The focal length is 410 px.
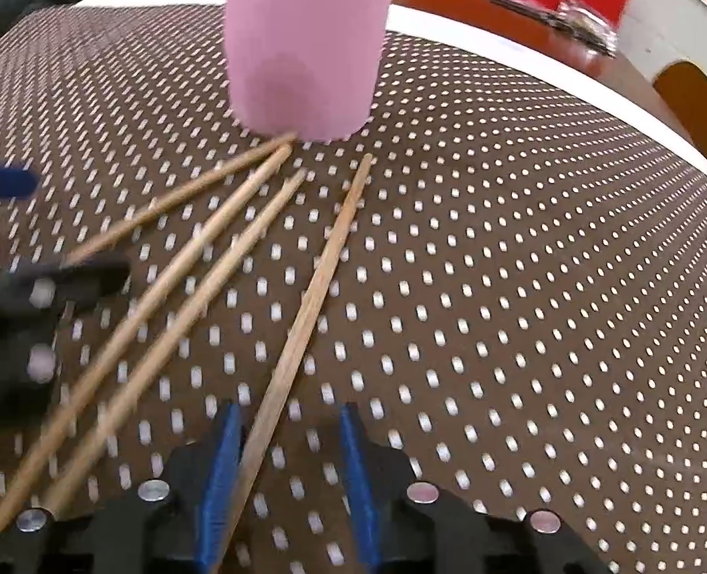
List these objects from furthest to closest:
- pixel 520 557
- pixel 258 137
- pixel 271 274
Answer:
pixel 258 137
pixel 271 274
pixel 520 557

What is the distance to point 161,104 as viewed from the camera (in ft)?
0.689

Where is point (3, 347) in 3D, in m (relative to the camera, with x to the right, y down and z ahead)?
(-0.082, 0.013, 0.071)

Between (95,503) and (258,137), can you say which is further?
(258,137)

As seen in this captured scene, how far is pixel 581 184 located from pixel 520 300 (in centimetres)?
11.9

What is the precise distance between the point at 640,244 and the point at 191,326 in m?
0.250

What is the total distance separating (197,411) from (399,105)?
0.685 ft

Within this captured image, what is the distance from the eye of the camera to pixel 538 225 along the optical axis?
197mm

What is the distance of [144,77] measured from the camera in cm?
22.7

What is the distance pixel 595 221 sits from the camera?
21.0 centimetres

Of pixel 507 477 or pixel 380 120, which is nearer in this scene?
pixel 507 477

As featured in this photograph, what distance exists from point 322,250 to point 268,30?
104mm

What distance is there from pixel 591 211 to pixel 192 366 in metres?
0.227

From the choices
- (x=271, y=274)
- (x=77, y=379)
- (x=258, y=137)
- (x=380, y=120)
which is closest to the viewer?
(x=77, y=379)

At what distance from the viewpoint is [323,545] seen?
10.3cm

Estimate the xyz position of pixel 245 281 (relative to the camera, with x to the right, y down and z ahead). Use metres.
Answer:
(-0.040, -0.002, 0.150)

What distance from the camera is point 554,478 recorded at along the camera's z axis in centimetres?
12.5

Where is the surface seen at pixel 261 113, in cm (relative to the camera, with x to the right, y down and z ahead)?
(-4.4, -9.0, 19.5)

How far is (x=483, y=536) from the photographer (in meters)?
0.063

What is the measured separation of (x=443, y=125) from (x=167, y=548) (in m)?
0.245

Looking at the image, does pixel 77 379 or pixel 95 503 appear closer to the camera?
pixel 95 503

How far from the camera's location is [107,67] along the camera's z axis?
23.5cm

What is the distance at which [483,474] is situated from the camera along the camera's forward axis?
4.86 inches
